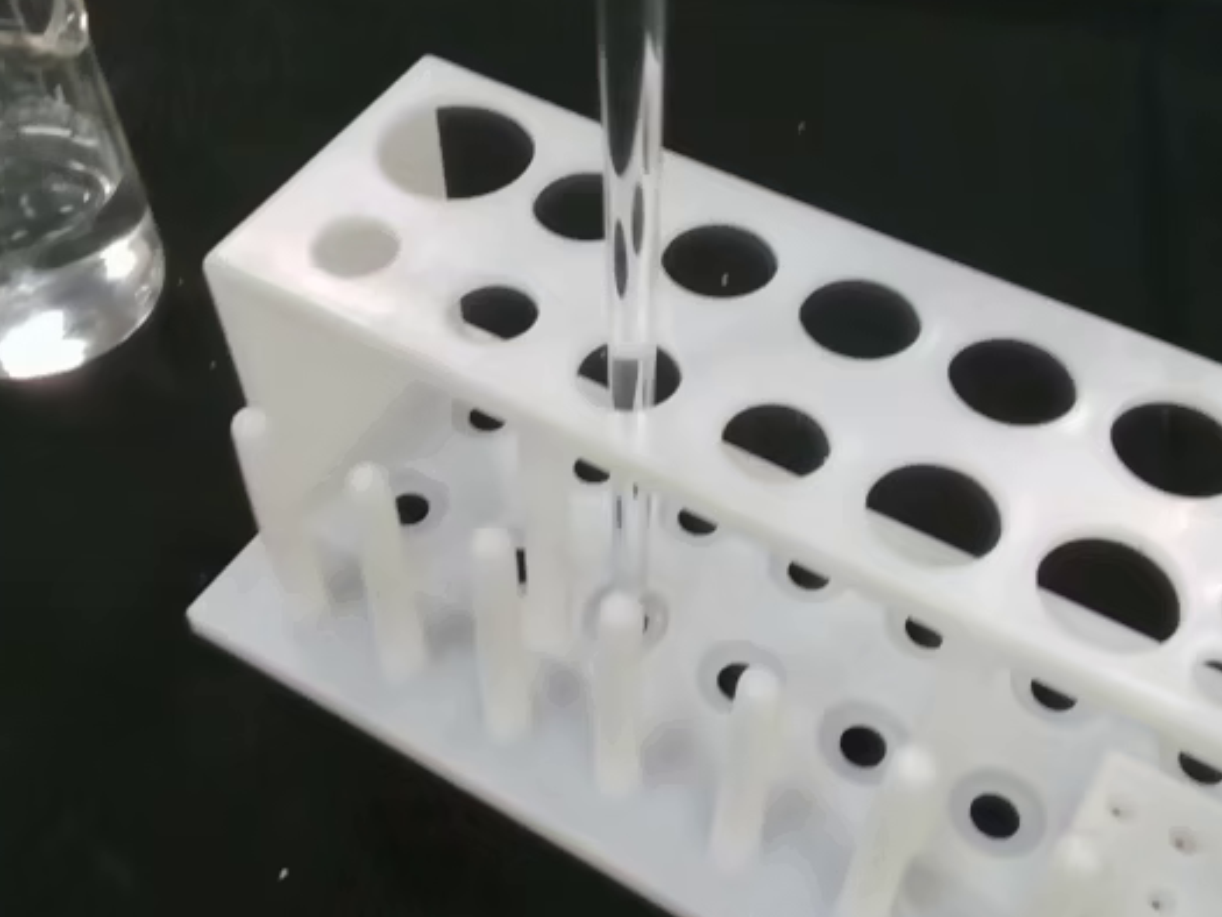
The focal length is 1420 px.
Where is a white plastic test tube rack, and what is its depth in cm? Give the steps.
Position in the image: (990, 743)
Endpoints: (668, 908), (925, 252)
Span in the image = √((925 − 668)² + (908 − 252)²) = 705 px
Actual span ≈ 13.3 cm
Distance = focal length × actual span / span in the image = 1420 × 13.3 / 705 = 26.8 cm
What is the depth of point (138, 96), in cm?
42.8
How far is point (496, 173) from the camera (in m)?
0.311
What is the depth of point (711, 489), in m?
0.227
